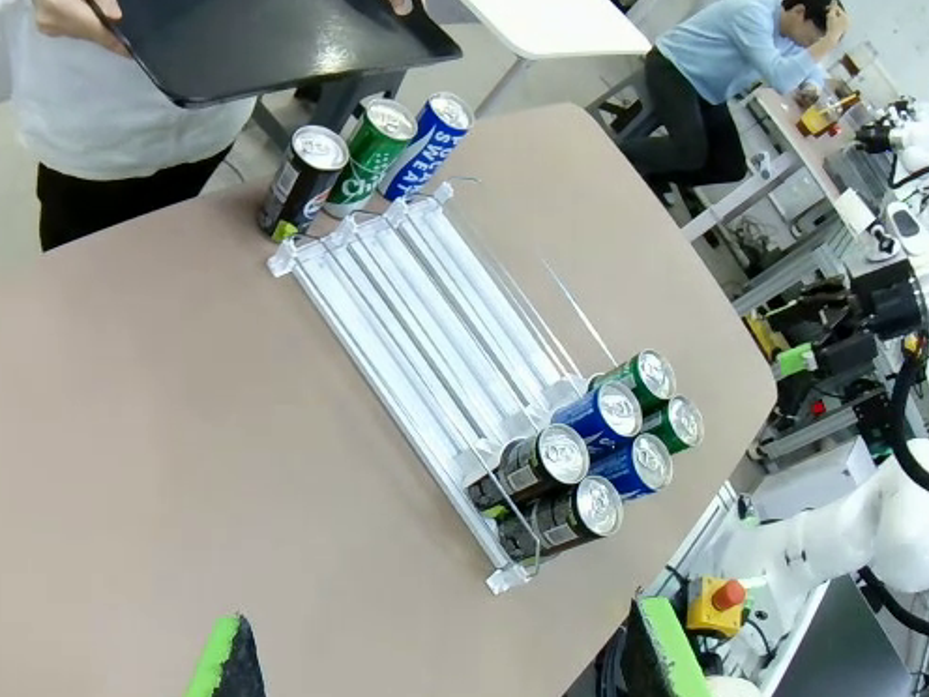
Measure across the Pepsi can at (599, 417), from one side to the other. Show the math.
Actual size ~ 5.7 cm
Edge pixels: (584, 394), (620, 449)
Size in the image = sqrt((620 - 584)**2 + (449 - 394)**2) = 66 px
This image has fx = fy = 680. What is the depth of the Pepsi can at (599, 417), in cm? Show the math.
Distance from the camera = focal length * actual size / size in the image = 680 * 5.7 / 66 = 58.7 cm
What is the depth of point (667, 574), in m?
0.93
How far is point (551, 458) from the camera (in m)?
0.53
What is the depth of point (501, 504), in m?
0.60
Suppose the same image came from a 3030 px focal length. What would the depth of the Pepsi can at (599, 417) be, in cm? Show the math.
Distance from the camera = focal length * actual size / size in the image = 3030 * 5.7 / 66 = 261.7 cm
